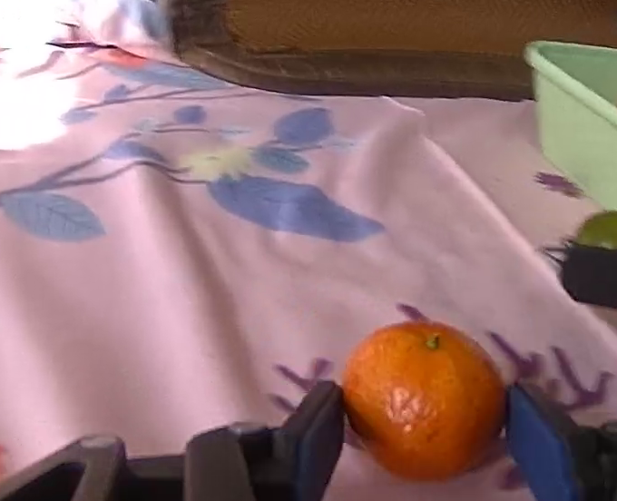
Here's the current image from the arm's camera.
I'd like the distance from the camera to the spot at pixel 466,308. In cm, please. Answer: 23.1 centimetres
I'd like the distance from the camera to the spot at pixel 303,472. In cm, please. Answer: 10.8 centimetres
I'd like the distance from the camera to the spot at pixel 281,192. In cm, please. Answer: 27.1 centimetres
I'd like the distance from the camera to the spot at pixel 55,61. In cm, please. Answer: 36.2 centimetres
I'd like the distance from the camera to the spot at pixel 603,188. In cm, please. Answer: 30.6 centimetres
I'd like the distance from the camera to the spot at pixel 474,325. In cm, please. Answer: 22.4 centimetres
